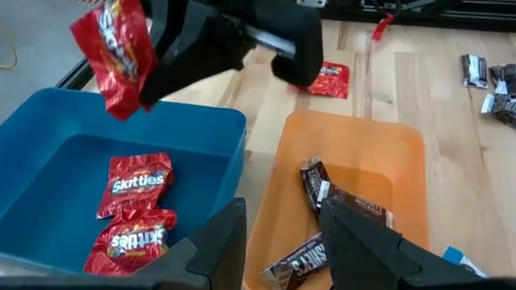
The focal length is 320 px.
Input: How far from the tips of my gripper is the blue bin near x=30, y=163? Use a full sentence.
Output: The blue bin near x=30, y=163 sits 36.6 centimetres from the gripper's fingertips.
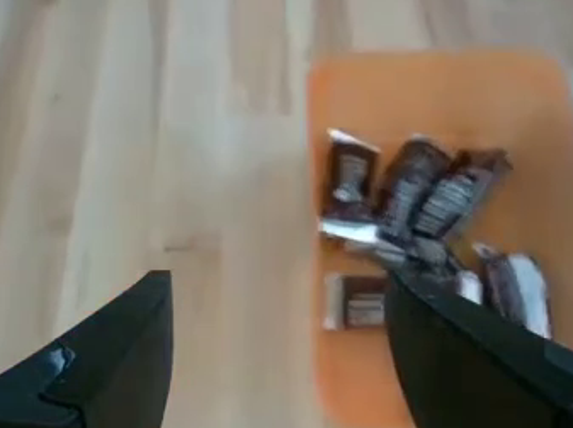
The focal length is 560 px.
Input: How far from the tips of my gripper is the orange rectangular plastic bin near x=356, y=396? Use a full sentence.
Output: The orange rectangular plastic bin near x=356, y=396 sits 18.1 centimetres from the gripper's fingertips.
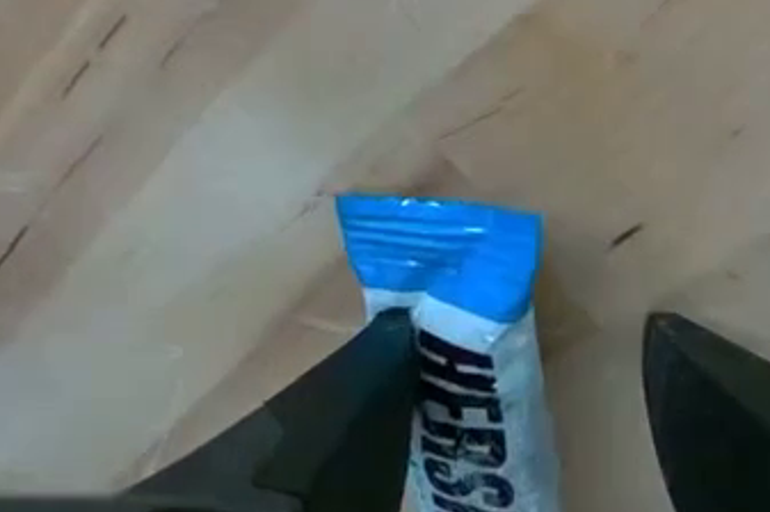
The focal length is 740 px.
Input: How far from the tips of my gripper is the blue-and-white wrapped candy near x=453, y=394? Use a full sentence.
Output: The blue-and-white wrapped candy near x=453, y=394 sits 1.7 centimetres from the gripper's fingertips.
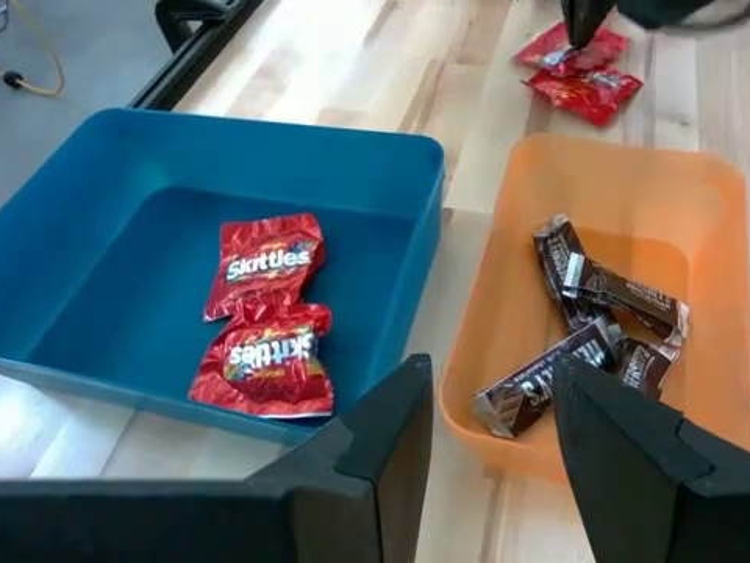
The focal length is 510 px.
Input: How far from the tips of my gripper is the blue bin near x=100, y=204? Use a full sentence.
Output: The blue bin near x=100, y=204 sits 36.5 centimetres from the gripper's fingertips.
